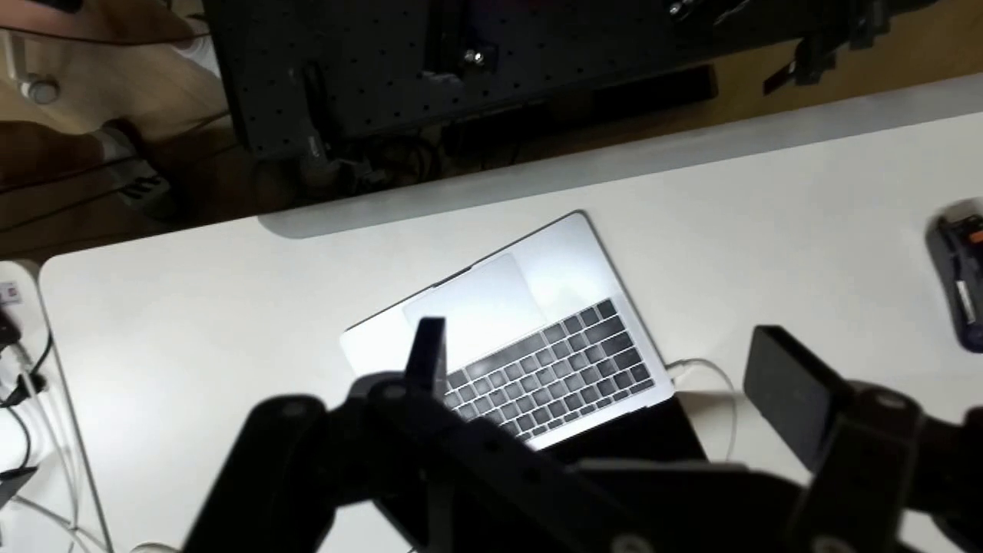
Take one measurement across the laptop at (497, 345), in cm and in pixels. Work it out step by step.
True size ~ 20.8 cm
Endpoints: (459, 272), (549, 445)
Size in the image = sqrt((549 - 459)**2 + (445 - 272)**2) = 195 px
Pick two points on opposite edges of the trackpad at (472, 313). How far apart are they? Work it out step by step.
True size ~ 8.7 cm
Endpoints: (455, 279), (492, 351)
Size in the image = sqrt((492 - 455)**2 + (351 - 279)**2) = 81 px
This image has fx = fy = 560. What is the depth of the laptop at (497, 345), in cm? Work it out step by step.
Distance from the camera = focal length * true size / size in the image = 560 * 20.8 / 195 = 59.7 cm
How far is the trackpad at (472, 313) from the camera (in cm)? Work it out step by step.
Distance from the camera = focal length * true size / size in the image = 560 * 8.7 / 81 = 60.1 cm
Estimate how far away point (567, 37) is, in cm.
53.2
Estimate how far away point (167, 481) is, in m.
0.705
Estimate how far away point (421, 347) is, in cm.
13.7
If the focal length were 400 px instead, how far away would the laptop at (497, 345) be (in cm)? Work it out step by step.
Distance from the camera = focal length * true size / size in the image = 400 * 20.8 / 195 = 42.7 cm
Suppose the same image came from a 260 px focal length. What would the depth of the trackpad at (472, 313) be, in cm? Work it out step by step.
Distance from the camera = focal length * true size / size in the image = 260 * 8.7 / 81 = 27.9 cm
